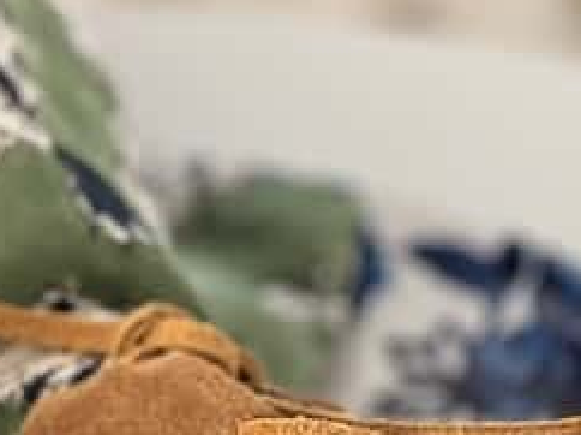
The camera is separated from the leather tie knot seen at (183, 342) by 54 cm.
